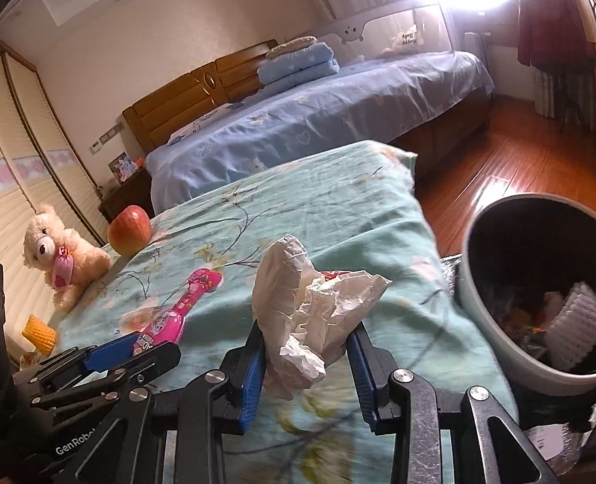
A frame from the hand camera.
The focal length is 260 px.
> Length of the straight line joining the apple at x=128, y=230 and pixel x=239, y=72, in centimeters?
approx. 257.1 centimeters
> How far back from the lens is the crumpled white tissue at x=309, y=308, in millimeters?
approx. 105 millimeters
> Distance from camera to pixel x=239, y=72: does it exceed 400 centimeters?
no
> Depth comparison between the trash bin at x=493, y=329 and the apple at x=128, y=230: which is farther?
the apple
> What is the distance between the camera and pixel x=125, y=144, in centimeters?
approx. 198.1 centimeters
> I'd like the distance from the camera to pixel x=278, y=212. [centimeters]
approx. 30.7 centimeters
